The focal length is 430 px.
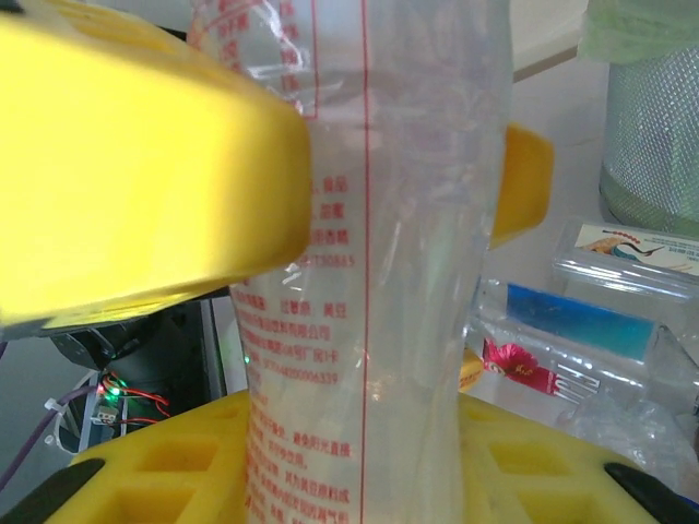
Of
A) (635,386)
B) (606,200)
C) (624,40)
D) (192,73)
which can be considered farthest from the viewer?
(606,200)

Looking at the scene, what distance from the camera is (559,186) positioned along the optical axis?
43.6cm

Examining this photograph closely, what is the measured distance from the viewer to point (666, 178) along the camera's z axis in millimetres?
291

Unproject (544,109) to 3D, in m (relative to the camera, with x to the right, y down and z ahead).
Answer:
(0.257, -0.198, 0.555)

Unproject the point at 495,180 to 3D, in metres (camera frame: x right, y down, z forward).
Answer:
(0.021, -0.012, 0.061)

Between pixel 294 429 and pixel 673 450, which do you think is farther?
pixel 673 450

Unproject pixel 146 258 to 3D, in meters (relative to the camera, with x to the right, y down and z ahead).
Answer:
(-0.019, 0.000, 0.041)

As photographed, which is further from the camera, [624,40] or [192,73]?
[624,40]

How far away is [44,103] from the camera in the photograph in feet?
0.129

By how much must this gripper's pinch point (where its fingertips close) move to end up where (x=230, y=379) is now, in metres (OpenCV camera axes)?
(-0.101, 0.067, 0.274)

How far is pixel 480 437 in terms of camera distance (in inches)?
2.79

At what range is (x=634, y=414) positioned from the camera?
0.714 feet

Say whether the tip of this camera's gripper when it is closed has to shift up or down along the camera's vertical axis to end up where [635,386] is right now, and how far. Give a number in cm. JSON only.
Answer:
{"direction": "down", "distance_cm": 3.4}

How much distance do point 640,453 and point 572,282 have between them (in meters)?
0.122

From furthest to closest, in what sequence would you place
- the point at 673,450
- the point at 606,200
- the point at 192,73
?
1. the point at 606,200
2. the point at 673,450
3. the point at 192,73

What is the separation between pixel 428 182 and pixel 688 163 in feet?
1.005

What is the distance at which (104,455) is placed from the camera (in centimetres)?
6.5

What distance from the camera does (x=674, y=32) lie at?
23.0cm

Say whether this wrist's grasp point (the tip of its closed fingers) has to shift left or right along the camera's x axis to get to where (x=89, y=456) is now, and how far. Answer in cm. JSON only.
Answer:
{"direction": "left", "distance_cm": 4.1}

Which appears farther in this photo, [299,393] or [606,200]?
[606,200]

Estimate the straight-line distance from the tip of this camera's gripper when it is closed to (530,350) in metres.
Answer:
0.204

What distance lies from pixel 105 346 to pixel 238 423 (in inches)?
10.57

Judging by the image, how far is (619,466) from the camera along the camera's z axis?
6.3 cm

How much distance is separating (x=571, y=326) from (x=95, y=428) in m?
0.378

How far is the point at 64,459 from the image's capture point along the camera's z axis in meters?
0.364

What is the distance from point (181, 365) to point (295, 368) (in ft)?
1.127

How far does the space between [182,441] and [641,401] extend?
244 mm
